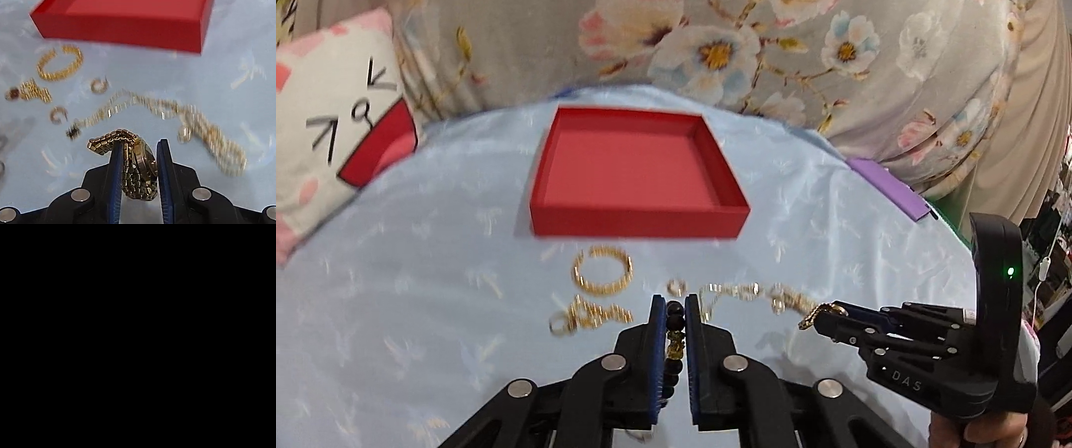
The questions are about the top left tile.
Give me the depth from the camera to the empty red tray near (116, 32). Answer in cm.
Approx. 27.6 centimetres.
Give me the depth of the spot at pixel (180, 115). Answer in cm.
Approx. 21.6 centimetres.
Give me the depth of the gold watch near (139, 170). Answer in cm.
Approx. 11.0 centimetres.
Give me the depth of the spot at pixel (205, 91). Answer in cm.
Approx. 22.9 centimetres.
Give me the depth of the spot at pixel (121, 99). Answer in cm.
Approx. 23.9 centimetres.
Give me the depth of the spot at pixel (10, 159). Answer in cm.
Approx. 21.1 centimetres.
